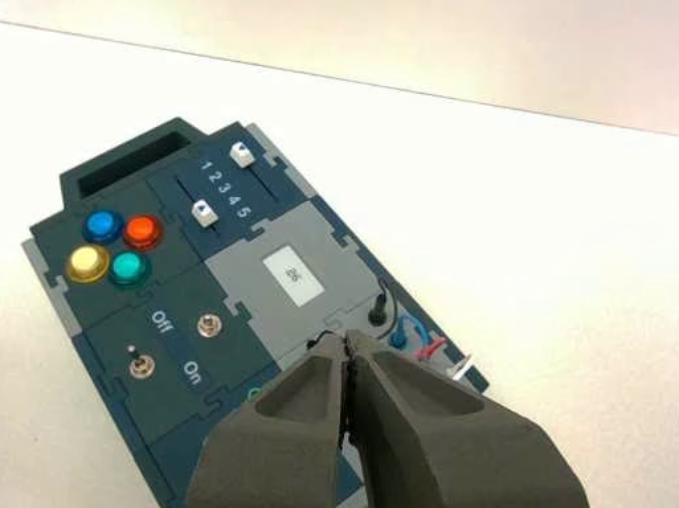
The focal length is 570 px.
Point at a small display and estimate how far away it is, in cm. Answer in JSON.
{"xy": [291, 275], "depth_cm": 42.6}
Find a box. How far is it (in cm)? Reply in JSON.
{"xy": [262, 320], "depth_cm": 40.8}
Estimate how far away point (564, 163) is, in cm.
58.9
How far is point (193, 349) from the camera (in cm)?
39.6
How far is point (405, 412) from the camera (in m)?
0.090
